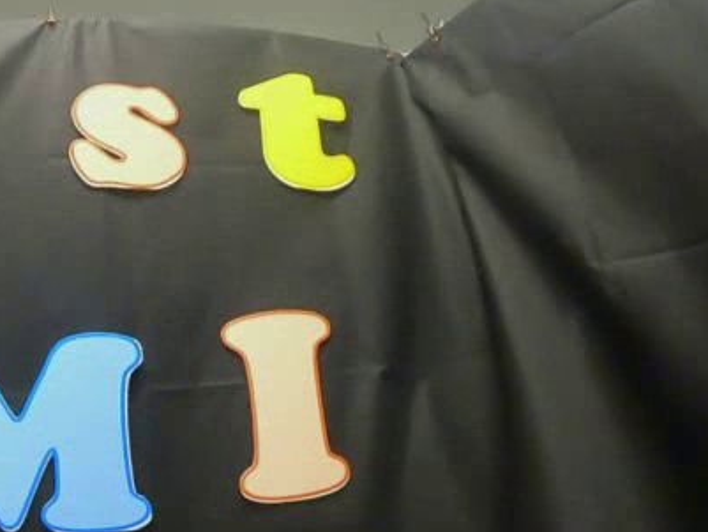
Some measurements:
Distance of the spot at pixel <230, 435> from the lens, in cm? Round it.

73 centimeters.

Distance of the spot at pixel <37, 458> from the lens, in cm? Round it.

59 centimeters.

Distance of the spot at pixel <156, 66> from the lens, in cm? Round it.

93 centimeters.

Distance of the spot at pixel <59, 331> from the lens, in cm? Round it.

67 centimeters.

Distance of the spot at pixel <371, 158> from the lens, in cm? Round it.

105 centimeters.

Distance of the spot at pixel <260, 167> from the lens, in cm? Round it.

93 centimeters.

